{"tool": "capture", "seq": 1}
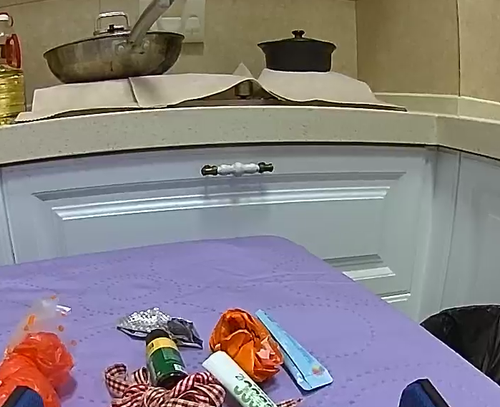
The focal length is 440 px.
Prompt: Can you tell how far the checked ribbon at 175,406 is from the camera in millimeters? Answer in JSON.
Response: {"estimate_mm": 215}

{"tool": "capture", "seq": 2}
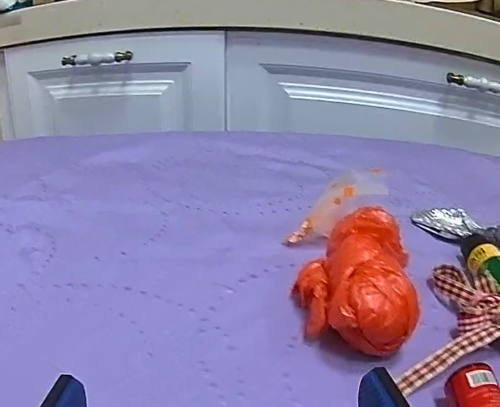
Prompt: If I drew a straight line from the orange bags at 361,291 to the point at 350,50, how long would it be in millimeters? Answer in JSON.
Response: {"estimate_mm": 516}

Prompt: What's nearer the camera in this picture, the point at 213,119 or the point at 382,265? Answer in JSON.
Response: {"estimate": "point at 382,265"}

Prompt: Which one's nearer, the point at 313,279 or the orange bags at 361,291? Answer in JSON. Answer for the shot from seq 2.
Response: {"estimate": "orange bags at 361,291"}

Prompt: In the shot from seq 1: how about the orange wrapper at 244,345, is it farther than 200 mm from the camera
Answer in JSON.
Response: {"estimate": true}

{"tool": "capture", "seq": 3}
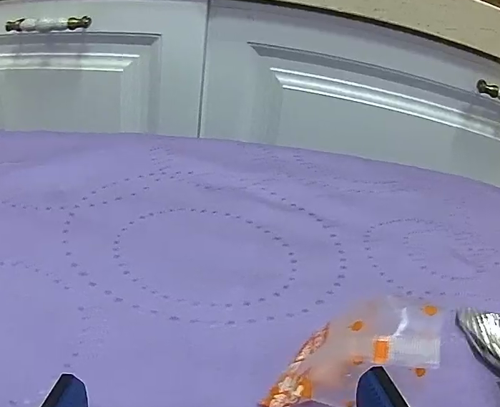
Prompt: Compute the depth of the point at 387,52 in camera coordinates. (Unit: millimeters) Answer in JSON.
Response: {"estimate_mm": 481}

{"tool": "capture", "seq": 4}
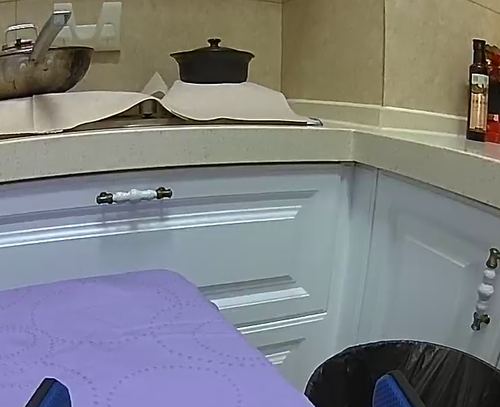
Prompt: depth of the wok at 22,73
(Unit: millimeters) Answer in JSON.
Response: {"estimate_mm": 724}

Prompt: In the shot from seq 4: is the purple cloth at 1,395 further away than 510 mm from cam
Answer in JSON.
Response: {"estimate": false}

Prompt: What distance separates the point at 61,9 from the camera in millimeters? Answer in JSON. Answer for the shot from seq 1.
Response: {"estimate_mm": 1080}

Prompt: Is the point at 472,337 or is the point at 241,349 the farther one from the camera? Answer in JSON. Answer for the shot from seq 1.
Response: {"estimate": "point at 472,337"}

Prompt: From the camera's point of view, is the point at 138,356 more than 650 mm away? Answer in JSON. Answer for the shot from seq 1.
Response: {"estimate": false}

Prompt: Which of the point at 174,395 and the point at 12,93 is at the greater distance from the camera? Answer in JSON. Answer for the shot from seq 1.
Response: {"estimate": "point at 12,93"}

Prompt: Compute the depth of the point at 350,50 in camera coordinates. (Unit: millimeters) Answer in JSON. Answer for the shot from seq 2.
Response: {"estimate_mm": 609}

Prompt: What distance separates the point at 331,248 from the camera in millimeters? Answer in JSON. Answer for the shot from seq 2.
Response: {"estimate_mm": 216}

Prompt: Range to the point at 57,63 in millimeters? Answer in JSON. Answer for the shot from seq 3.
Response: {"estimate_mm": 515}

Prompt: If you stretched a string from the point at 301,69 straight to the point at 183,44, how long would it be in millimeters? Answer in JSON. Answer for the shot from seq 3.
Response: {"estimate_mm": 142}

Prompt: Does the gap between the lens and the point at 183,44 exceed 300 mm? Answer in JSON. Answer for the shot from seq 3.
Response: {"estimate": true}

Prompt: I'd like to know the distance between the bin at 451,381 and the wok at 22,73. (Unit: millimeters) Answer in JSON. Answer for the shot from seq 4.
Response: {"estimate_mm": 868}

